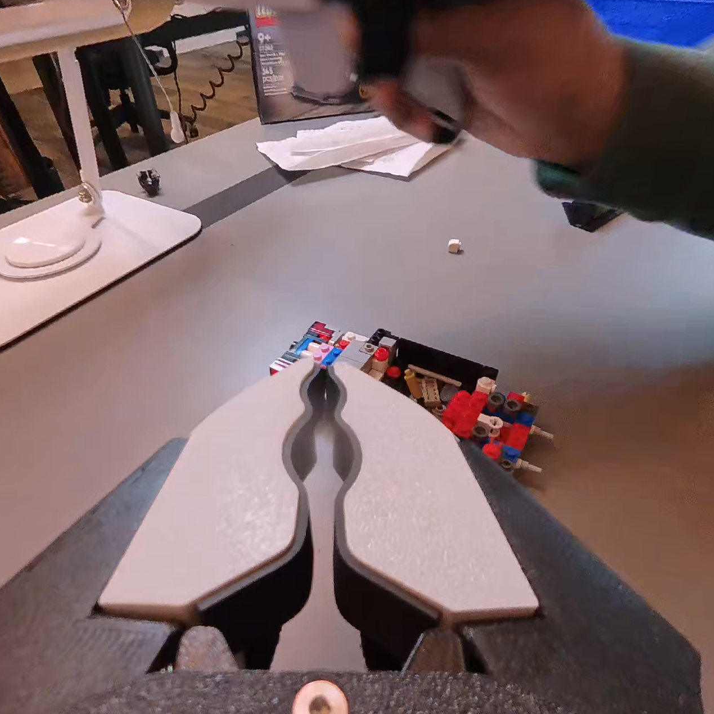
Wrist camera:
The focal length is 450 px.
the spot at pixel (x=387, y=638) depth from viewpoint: 67 mm
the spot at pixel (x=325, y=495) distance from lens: 213 mm
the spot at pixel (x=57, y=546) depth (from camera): 65 mm
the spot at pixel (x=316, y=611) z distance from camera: 172 mm
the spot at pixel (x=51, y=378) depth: 272 mm
